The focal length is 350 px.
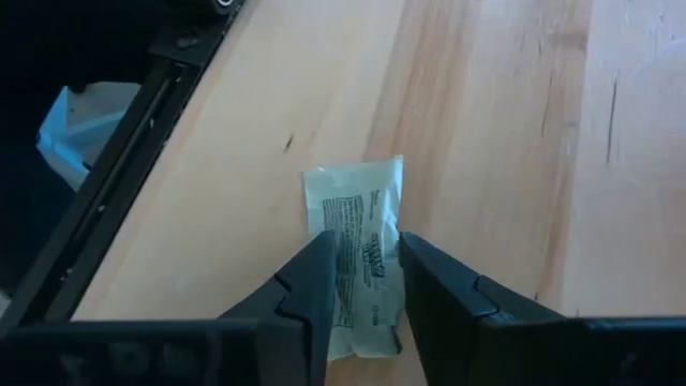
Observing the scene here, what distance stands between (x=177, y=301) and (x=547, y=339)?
3.79 inches

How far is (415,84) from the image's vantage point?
12.8 centimetres

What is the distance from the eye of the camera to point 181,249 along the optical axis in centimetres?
10.8

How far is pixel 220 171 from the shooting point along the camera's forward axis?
117mm

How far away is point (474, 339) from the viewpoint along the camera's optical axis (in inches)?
2.42

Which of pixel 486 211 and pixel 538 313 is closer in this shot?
pixel 538 313

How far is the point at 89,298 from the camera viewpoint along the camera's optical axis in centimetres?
10.4

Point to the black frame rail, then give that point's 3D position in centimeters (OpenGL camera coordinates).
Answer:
[140, 150], at (-6.9, 1.4, -12.0)

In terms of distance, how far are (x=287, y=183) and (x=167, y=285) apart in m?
0.048

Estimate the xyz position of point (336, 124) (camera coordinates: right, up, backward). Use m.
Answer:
(-0.001, 0.023, -0.122)

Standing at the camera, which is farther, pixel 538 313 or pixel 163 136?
pixel 163 136

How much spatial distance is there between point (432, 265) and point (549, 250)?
0.165 ft

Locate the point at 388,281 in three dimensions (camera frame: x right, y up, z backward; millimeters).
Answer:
(14, -25, -98)

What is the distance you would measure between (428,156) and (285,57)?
6.5 centimetres

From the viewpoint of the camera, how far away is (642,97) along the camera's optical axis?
125 millimetres

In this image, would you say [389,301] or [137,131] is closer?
[389,301]

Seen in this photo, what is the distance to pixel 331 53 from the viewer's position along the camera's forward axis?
13.3 centimetres

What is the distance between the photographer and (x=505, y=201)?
0.370ft
